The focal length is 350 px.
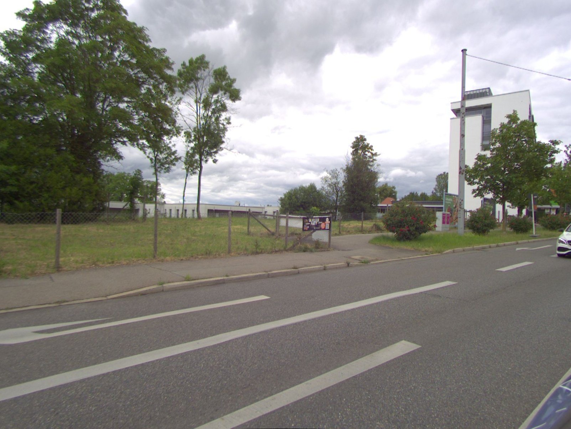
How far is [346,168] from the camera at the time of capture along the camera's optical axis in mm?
58654

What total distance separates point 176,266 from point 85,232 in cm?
1018

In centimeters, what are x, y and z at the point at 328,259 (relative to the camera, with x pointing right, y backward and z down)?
(133, -1093, 131)

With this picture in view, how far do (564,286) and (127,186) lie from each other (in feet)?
83.2

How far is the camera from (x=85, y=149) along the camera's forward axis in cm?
2377

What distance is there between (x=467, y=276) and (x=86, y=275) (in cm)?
878

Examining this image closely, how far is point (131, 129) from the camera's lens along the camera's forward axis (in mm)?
22087

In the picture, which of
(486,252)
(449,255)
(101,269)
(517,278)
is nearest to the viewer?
(101,269)

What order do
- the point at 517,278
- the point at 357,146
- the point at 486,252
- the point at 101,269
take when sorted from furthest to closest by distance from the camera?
the point at 357,146 > the point at 486,252 > the point at 517,278 > the point at 101,269

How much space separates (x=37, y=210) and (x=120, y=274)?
1677 cm

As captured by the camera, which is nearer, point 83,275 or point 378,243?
point 83,275

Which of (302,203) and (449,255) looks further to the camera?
(302,203)

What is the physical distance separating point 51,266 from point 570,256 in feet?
56.3

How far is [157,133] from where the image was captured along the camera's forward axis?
29.2 metres

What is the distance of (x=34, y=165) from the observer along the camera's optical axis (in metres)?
20.1

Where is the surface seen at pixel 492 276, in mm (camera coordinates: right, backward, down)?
(5186, -8885, 1489)

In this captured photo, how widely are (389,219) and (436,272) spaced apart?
301 inches

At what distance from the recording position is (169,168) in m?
38.1

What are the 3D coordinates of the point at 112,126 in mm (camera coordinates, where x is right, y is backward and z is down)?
(-10817, -22107, -5265)

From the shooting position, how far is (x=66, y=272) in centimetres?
767

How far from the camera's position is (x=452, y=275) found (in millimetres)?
8841

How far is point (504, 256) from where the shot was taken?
13264 millimetres

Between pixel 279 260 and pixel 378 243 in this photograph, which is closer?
pixel 279 260
